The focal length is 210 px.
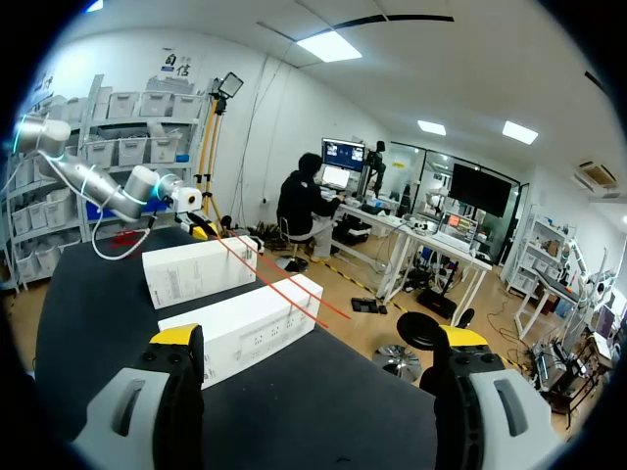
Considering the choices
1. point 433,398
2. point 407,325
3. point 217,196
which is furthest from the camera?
point 217,196

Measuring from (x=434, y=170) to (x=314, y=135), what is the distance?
3.657 m

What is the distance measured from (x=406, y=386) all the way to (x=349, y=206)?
5.989 ft

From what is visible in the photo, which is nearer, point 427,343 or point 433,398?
point 433,398

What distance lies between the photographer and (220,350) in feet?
0.741

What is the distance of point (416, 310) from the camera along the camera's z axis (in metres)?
1.816

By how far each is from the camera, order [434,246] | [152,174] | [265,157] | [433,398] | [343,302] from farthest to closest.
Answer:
[265,157]
[343,302]
[434,246]
[152,174]
[433,398]

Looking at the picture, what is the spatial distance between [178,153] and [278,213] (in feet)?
4.442

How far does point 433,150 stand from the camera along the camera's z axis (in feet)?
15.607

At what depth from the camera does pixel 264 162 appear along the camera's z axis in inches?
108.05

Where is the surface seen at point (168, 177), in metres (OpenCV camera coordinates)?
(-0.477, -0.197, 0.509)

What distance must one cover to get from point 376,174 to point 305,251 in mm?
1826

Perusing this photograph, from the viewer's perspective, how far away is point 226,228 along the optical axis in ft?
6.843

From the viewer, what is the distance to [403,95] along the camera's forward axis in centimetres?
257.6

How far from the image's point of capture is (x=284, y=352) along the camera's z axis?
337 millimetres

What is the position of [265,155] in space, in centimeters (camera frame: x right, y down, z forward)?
(-77.3, -120.7, 271.5)

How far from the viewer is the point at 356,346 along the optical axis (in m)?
1.321

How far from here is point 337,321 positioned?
1549 millimetres

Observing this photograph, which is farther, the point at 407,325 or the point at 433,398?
the point at 407,325

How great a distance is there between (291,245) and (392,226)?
4.614 feet

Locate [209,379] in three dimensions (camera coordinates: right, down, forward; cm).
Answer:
(-16.2, 20.6, 22.1)

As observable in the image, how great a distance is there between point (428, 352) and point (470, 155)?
5.290 metres

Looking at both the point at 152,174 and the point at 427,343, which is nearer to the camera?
the point at 152,174
